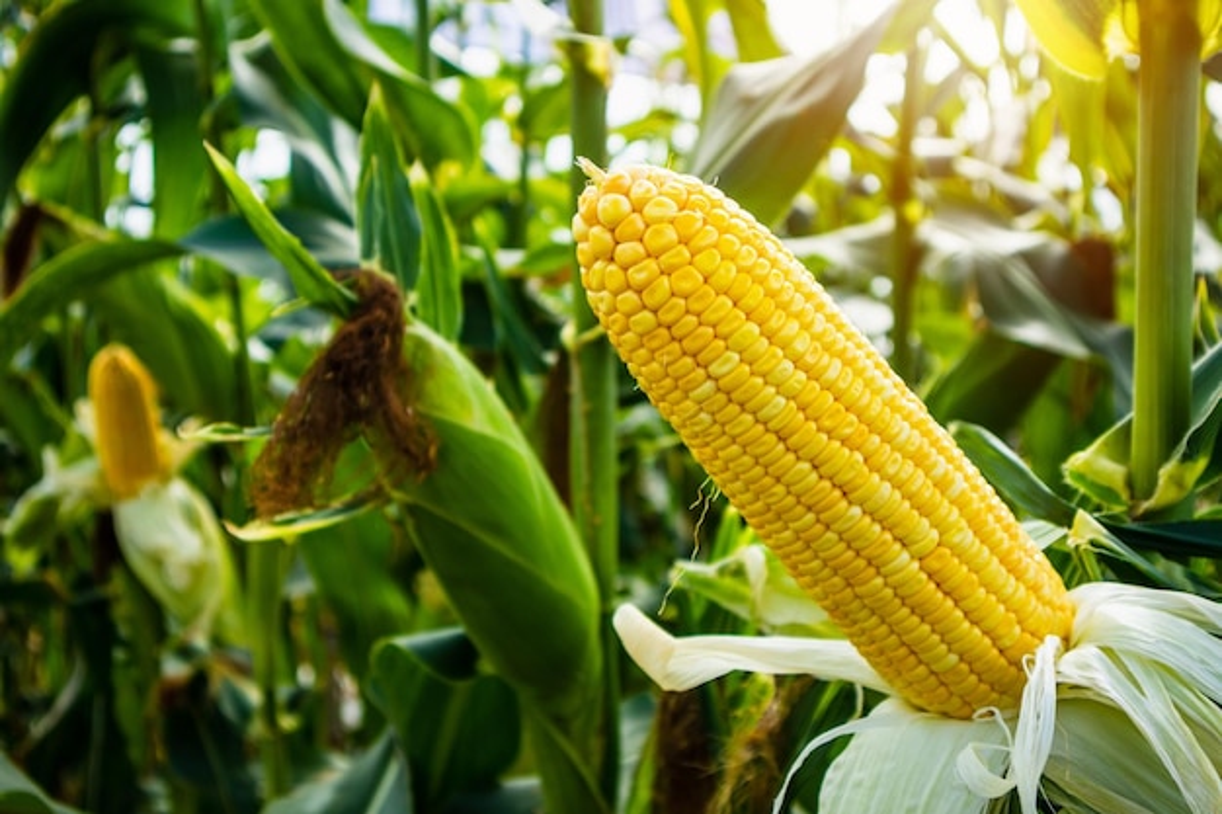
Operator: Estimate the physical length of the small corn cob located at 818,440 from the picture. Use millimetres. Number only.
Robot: 175
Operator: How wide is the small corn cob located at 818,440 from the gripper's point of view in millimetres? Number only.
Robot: 53
